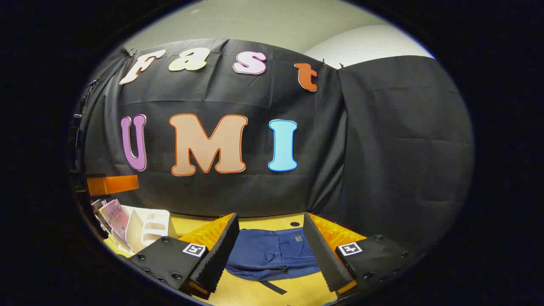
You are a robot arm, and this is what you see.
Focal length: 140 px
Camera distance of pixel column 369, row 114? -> 29.7in
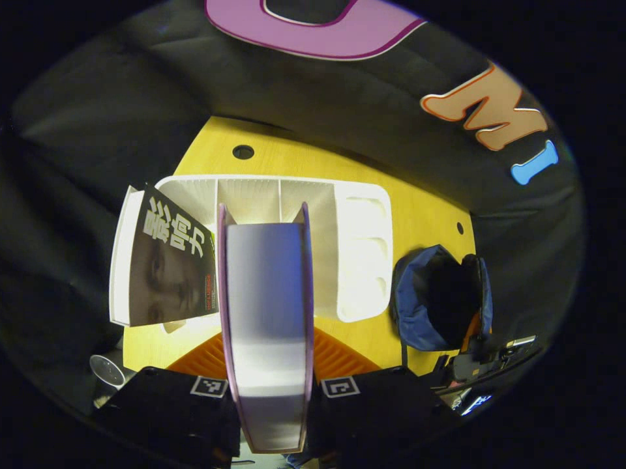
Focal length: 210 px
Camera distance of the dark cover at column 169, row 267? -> 7.4in
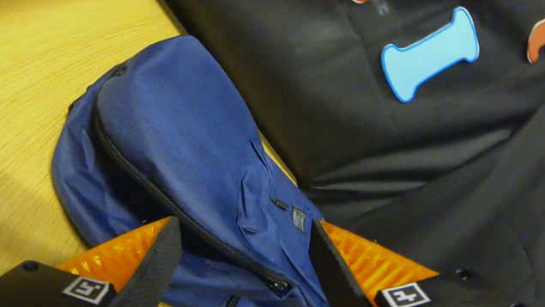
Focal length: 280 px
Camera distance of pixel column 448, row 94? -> 24.4in
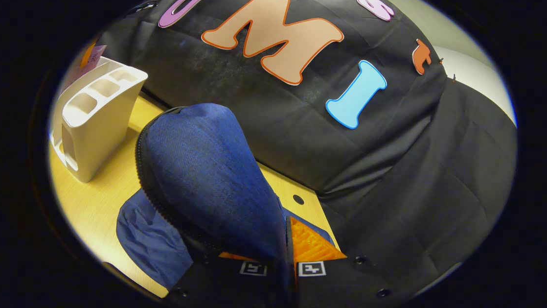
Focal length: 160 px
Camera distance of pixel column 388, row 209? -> 25.2in
